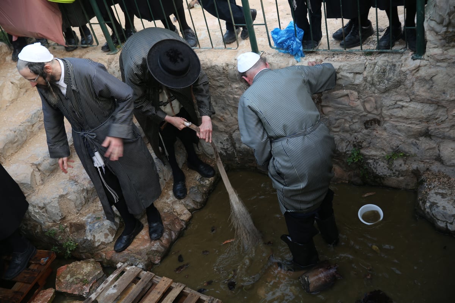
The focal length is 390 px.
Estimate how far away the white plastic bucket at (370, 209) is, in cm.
370.5
